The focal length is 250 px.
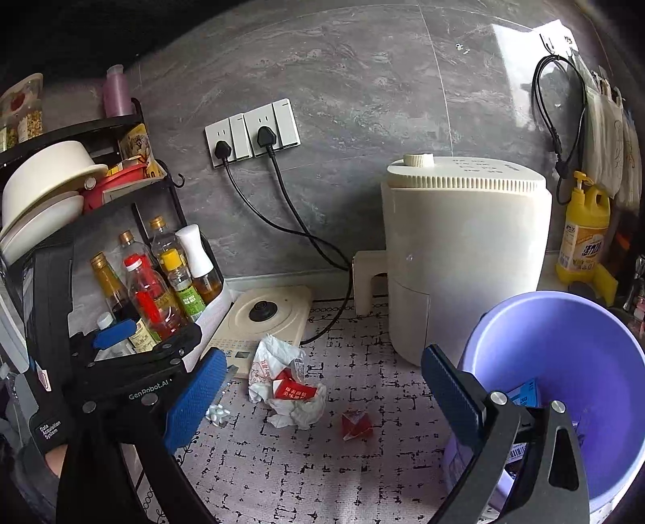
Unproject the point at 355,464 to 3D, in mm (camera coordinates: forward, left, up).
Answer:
(217, -37, -210)

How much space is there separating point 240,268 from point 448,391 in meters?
0.517

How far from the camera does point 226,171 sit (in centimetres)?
40.4

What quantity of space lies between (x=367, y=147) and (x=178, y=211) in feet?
1.302

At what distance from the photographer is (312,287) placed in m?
0.508

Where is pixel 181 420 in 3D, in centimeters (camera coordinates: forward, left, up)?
(6.5, 4.9, -4.9)

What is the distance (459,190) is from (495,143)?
28.8 centimetres

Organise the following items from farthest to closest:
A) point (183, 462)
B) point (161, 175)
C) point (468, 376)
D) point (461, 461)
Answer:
point (161, 175) > point (183, 462) > point (461, 461) > point (468, 376)

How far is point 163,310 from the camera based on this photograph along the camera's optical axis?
0.385m

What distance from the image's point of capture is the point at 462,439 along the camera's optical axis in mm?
63

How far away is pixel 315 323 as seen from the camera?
1.472 ft

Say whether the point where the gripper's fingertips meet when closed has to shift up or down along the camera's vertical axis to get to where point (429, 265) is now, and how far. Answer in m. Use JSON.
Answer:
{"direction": "up", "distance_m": 0.047}

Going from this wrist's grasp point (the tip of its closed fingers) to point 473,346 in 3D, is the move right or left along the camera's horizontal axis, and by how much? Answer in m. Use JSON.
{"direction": "right", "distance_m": 0.099}

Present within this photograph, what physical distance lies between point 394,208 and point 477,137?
0.904 ft

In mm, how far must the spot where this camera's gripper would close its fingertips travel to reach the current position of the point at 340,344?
274

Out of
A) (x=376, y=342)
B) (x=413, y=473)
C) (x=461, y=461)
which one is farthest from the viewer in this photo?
(x=376, y=342)

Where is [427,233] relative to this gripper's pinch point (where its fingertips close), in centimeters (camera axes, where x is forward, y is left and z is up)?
(8.2, -9.5, 7.6)

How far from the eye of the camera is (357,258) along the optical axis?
35.8 centimetres

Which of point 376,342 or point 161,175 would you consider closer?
point 376,342

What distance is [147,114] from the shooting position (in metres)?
0.359

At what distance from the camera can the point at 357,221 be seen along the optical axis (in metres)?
0.440

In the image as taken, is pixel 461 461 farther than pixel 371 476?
No

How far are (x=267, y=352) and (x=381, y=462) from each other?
21.6cm

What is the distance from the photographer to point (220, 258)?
53.1 centimetres

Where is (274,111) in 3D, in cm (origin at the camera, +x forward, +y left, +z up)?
(34.4, 8.0, 27.7)

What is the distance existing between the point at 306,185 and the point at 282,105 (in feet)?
0.505

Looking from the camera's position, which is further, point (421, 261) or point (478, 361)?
point (421, 261)
